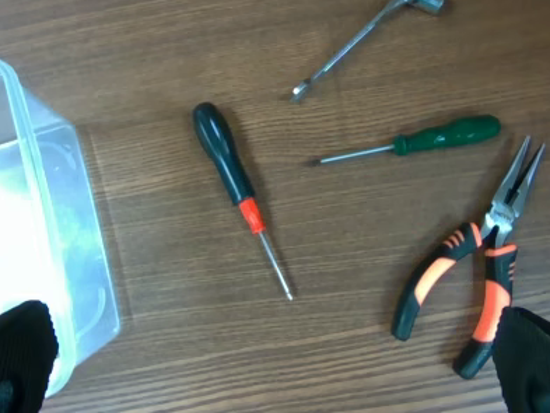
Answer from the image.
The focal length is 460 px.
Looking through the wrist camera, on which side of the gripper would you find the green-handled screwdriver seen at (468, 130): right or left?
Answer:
Right.
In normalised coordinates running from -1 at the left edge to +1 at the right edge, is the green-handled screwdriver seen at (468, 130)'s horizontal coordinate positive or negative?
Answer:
Positive.
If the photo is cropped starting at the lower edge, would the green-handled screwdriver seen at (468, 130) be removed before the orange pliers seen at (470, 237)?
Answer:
No.
